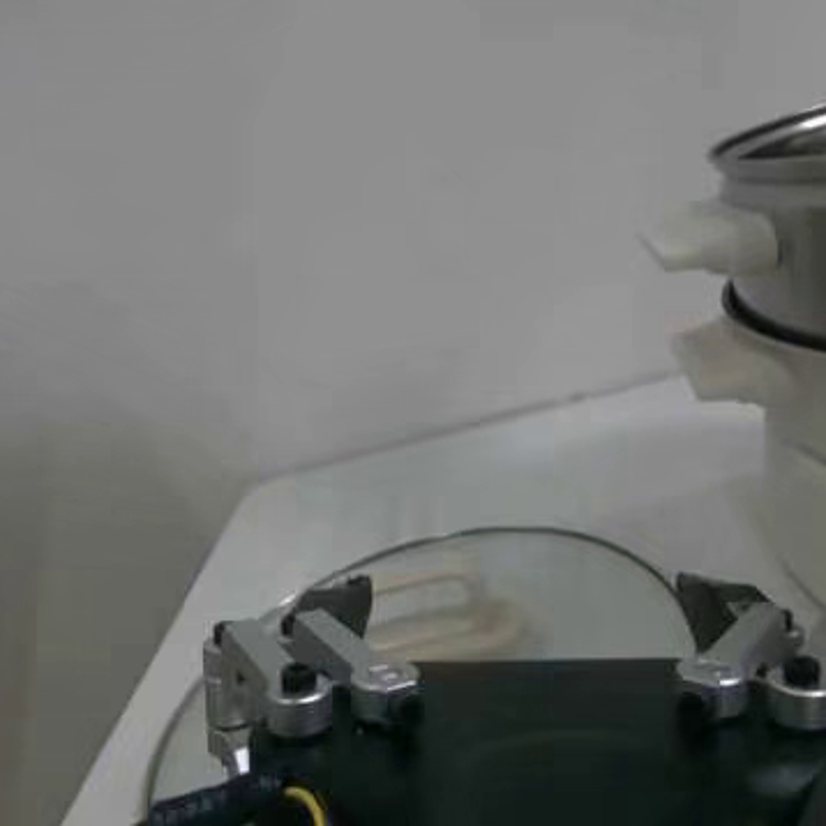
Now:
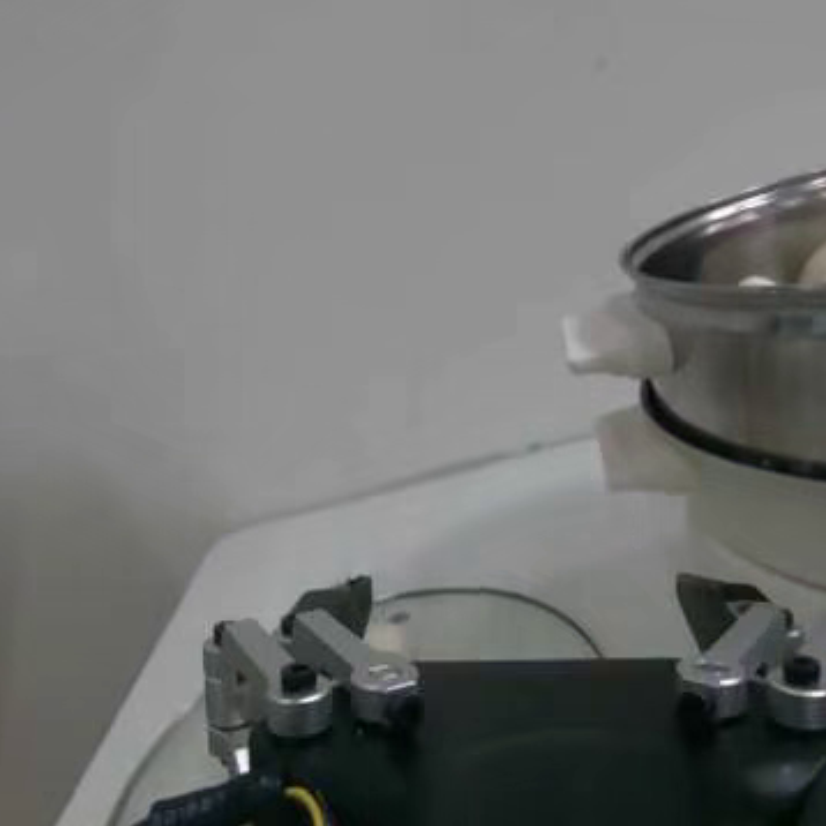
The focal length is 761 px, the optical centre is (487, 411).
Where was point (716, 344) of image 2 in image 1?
[823, 225]
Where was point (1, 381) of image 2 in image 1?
[32, 319]
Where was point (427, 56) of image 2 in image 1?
out of view
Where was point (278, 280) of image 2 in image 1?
[318, 216]
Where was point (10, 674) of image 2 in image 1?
[37, 624]
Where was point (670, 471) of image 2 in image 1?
[763, 379]
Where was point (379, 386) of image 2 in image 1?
[420, 330]
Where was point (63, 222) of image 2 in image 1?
[98, 152]
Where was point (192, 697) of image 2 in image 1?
hidden
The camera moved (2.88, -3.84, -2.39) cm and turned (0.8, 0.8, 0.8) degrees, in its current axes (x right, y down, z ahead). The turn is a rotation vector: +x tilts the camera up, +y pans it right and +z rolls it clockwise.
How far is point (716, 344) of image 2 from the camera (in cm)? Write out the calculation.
In image 1: (823, 225)
Lens distortion: small
With the camera's turn undone = (823, 225) rotated by (-0.8, -0.8, -0.8) degrees = (807, 233)
Disparity in y = 233 - 344 = -111 px
Pixels from centre = 233 - 411 = -178 px
Depth = (focal length × move down - pixels from centre × move ahead) / disparity = (761 × (-3.84) - (-178) × (-2.39)) / (-111) = (-2922.24 - 425.42) / (-111) = -3347.66 / (-111) = 30.2 cm
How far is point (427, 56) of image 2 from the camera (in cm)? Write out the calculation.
In image 1: out of view, so can't triangulate
Estimated depth ≈ 61.8 cm
